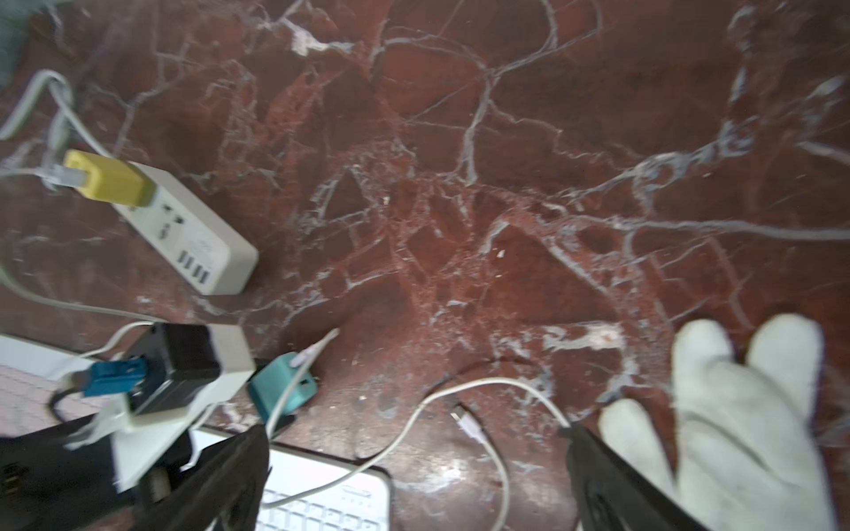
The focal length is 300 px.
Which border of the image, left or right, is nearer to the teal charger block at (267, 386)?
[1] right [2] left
[2]

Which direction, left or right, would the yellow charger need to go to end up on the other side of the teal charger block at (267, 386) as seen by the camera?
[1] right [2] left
[1]

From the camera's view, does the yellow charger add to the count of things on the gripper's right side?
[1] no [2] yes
[1]

